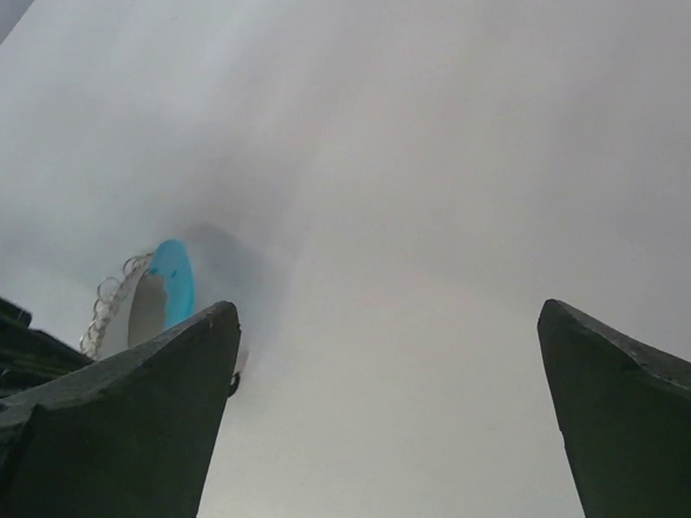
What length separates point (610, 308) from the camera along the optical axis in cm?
29.9

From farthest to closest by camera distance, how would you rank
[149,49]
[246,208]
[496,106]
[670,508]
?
[149,49] > [246,208] > [496,106] > [670,508]

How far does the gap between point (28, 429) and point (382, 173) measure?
1.128ft

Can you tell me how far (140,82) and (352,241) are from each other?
31.3 cm

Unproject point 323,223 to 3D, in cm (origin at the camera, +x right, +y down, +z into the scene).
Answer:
(-1.6, -2.7, 39.4)

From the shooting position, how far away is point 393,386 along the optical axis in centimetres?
33.0

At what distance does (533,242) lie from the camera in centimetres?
33.1

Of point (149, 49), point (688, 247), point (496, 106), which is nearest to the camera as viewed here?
point (688, 247)

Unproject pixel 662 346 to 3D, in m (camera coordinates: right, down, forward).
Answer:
(0.189, 0.052, 0.281)

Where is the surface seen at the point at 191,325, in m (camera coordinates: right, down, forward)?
(-0.035, 0.015, 0.121)

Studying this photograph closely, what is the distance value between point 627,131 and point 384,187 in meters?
0.180

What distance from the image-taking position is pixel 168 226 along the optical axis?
448 mm

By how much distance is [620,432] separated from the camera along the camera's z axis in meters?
0.093

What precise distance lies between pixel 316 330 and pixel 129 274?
0.594ft

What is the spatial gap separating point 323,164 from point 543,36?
20.5 centimetres

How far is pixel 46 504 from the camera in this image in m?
0.071

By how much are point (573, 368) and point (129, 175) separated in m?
0.461

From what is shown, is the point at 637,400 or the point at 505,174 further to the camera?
the point at 505,174

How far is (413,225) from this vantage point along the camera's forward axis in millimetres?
367

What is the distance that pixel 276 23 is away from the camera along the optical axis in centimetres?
49.7

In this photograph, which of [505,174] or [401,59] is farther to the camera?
[401,59]

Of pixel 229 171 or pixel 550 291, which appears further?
pixel 229 171

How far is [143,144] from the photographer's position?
49.7cm
